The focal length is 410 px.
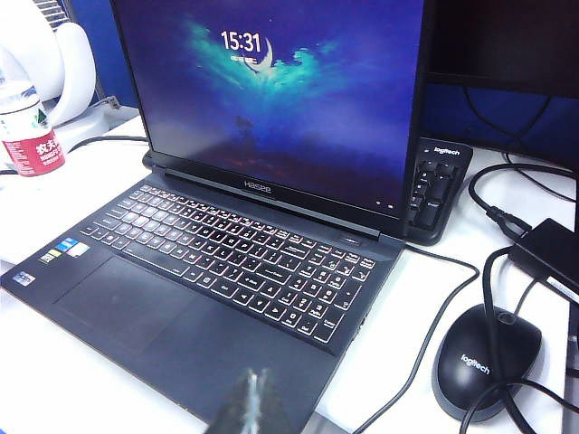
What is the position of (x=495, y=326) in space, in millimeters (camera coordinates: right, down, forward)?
(149, 82, 307)

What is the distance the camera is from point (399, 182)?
38.6cm

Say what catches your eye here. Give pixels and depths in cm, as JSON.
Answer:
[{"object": "black Logitech mouse", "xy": [484, 363], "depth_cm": 29.2}, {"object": "separate black keyboard", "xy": [439, 185], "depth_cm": 47.1}]

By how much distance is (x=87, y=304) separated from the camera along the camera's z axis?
1.294 feet

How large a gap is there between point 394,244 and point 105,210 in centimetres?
35.5

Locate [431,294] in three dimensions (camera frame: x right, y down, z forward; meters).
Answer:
(0.129, 0.074, 0.389)

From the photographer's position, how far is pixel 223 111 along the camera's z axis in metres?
0.455

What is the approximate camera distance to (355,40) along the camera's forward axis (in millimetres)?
338

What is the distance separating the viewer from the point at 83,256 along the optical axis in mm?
451

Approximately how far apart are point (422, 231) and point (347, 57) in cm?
19.8

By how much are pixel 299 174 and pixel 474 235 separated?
0.200 meters

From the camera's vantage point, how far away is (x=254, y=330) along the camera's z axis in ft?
1.162

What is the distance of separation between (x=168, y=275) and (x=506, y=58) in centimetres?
39.4

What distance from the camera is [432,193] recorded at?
0.466 metres

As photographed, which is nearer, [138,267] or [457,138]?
[138,267]

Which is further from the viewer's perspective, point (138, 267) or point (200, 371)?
point (138, 267)

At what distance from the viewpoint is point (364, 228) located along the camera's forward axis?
1.416 ft

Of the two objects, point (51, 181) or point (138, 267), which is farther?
point (51, 181)
